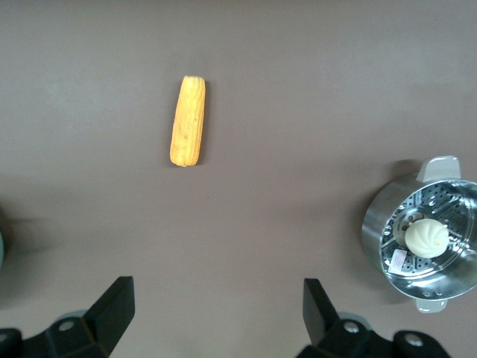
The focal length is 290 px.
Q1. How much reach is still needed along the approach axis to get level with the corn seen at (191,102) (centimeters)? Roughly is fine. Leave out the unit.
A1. 34

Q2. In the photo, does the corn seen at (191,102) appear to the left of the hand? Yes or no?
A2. yes

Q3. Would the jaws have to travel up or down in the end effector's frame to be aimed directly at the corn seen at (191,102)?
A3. up

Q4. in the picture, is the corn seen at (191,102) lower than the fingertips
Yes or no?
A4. no

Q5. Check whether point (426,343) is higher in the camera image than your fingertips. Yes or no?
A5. no

